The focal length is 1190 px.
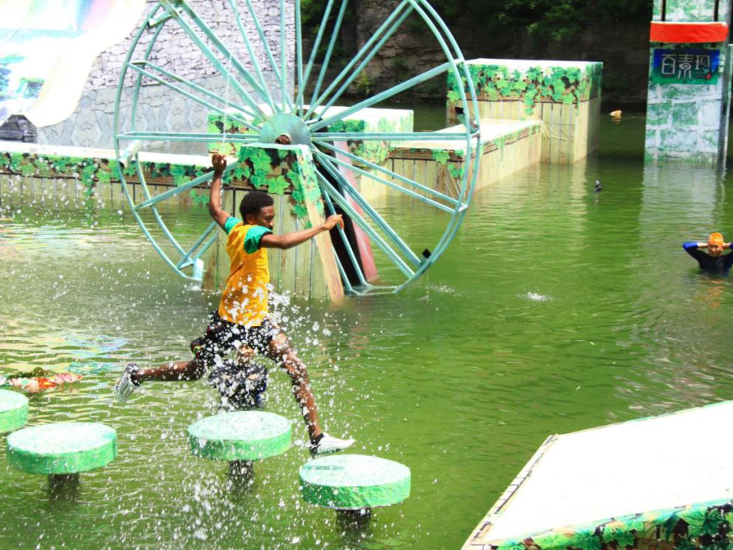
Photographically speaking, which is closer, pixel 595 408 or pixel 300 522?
pixel 300 522

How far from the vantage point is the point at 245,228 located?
6.96 m

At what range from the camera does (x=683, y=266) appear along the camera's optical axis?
1194cm

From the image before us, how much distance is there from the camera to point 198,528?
589 centimetres

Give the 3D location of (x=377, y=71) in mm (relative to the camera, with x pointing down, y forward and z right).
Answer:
(-5941, 34811, 324)

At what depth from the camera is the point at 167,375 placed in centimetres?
712

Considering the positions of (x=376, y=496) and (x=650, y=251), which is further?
(x=650, y=251)

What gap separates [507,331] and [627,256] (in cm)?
336

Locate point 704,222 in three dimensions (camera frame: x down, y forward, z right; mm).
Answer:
(-633, 14381, 4089)

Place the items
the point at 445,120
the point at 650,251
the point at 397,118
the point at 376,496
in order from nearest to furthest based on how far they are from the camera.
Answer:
the point at 376,496
the point at 650,251
the point at 397,118
the point at 445,120

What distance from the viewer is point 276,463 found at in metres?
6.72

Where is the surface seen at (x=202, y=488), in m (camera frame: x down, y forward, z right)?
(1.14, 6.36, -0.87)

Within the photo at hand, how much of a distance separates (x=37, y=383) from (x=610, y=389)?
12.7 feet

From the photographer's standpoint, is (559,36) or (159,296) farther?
(559,36)

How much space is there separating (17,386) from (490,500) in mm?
3367

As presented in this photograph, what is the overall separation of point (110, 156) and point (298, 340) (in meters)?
6.50

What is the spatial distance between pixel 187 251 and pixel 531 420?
5.36 m

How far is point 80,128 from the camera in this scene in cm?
1826

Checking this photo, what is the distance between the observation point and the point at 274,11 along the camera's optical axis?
24149mm

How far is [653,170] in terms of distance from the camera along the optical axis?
19055 mm

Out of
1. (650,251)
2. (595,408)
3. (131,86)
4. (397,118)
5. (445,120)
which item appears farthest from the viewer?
(445,120)

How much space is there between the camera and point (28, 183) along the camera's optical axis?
15.0m

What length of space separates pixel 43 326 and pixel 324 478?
14.4 feet
